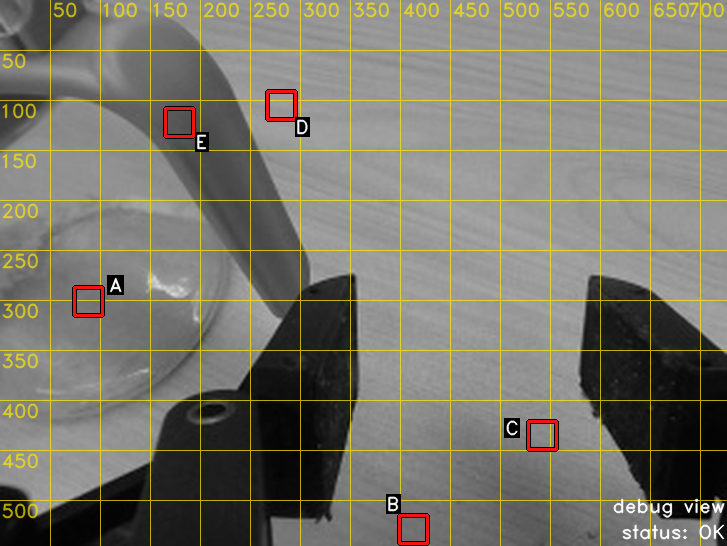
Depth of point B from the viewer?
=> 11.9 cm.
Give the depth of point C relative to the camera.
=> 12.7 cm.
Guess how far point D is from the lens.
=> 21.2 cm.
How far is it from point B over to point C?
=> 3.8 cm.
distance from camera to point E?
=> 8.5 cm.
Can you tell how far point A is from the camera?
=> 16.9 cm.
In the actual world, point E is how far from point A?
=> 10.5 cm.
